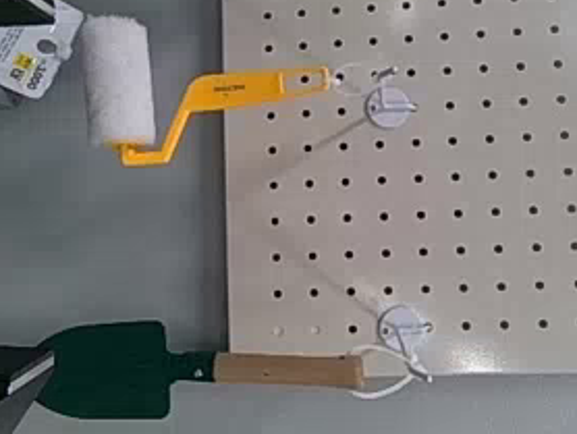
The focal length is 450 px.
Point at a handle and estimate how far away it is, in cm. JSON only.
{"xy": [241, 368], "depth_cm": 26.7}
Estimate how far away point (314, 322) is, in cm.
35.3
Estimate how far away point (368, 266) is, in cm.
35.4
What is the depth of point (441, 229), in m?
0.352
